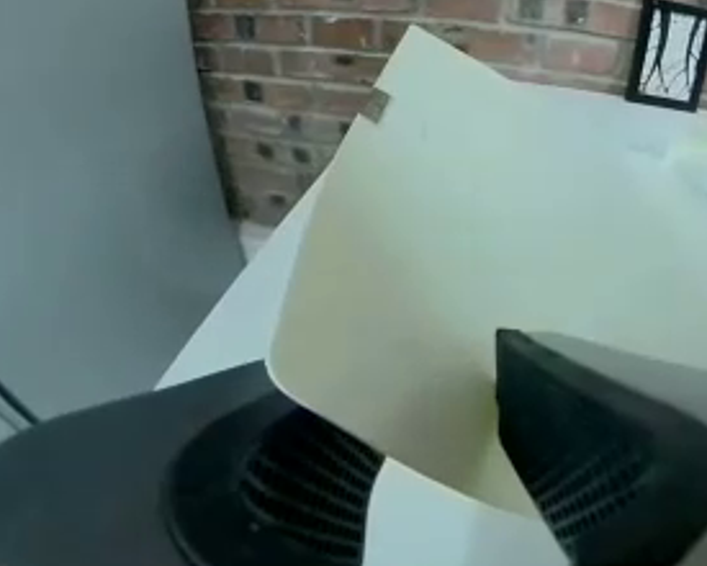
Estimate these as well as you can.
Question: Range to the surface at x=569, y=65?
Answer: 43.5 cm

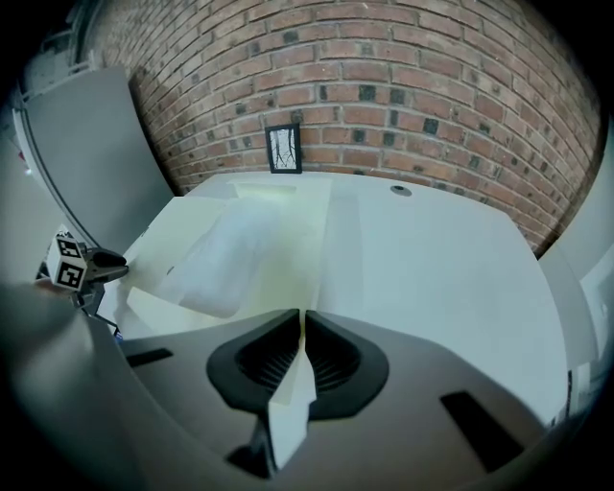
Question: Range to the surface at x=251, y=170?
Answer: 51.6 cm

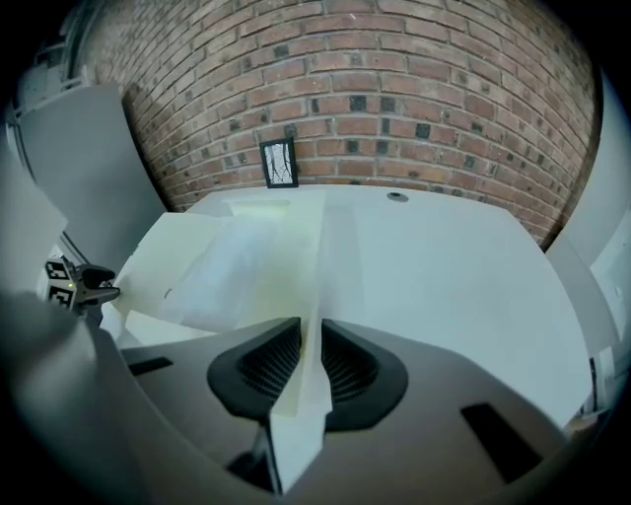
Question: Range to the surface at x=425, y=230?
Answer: 25.8 cm

